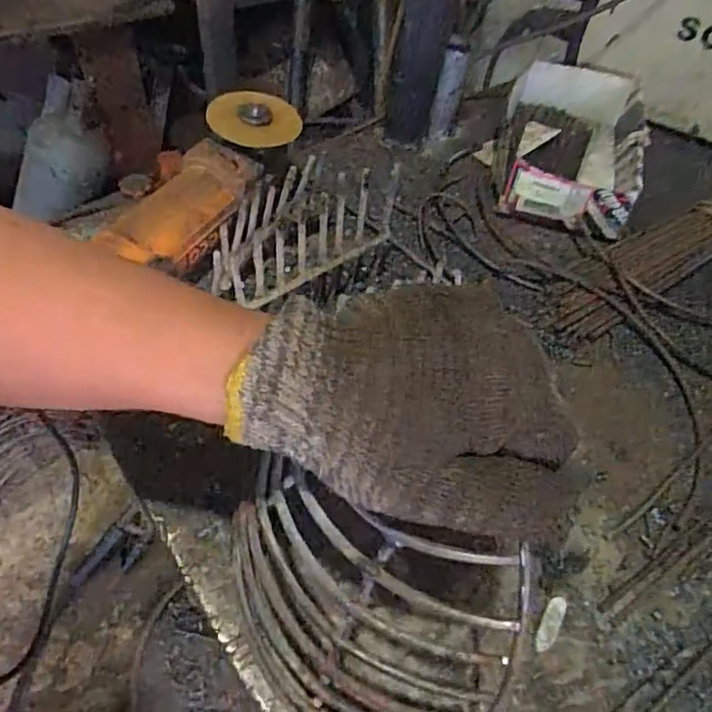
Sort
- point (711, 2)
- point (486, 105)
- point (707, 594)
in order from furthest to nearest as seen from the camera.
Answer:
point (486, 105), point (711, 2), point (707, 594)

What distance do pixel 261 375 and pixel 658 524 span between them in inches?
13.25

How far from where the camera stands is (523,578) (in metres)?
0.255

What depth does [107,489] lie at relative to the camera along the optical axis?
1.359 meters

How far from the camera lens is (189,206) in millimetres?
496

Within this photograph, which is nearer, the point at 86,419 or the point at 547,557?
the point at 547,557

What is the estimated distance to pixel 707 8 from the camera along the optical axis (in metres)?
0.648

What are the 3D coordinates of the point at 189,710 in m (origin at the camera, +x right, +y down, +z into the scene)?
(-0.298, 0.632, 1.087)

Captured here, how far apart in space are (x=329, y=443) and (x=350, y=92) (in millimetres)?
1343

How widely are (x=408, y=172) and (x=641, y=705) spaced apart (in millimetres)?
522

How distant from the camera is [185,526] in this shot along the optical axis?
39.6 centimetres

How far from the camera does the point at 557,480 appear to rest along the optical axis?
44.2 centimetres

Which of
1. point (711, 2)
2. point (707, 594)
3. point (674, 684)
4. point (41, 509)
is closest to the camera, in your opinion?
point (674, 684)

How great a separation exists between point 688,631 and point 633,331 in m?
0.255

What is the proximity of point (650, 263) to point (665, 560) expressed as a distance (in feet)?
0.964

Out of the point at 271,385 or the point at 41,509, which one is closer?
the point at 271,385

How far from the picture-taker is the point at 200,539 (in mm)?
391

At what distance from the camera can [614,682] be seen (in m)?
0.368

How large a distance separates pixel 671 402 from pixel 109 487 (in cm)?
120.7

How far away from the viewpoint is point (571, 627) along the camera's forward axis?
38.6 cm

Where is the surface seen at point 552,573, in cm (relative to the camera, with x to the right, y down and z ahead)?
(13.2, 14.6, 40.9)

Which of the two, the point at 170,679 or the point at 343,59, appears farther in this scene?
the point at 343,59

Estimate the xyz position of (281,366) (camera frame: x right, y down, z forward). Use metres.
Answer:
(-0.030, 0.004, 0.245)
